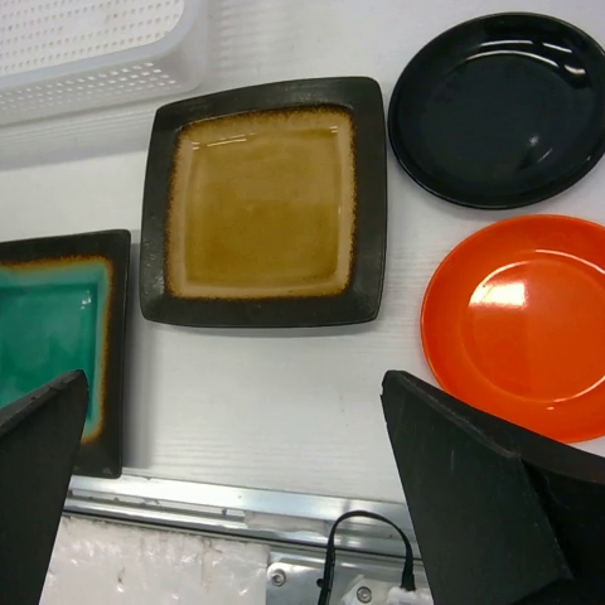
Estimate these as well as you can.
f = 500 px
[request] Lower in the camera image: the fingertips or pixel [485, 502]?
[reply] pixel [485, 502]
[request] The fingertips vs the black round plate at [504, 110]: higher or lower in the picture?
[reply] lower
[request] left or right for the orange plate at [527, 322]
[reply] right
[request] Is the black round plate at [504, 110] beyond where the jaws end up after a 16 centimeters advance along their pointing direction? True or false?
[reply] true
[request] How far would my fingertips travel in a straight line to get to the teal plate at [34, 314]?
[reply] 36.4 centimeters
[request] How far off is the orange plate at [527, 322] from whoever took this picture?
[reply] 33.3 centimeters
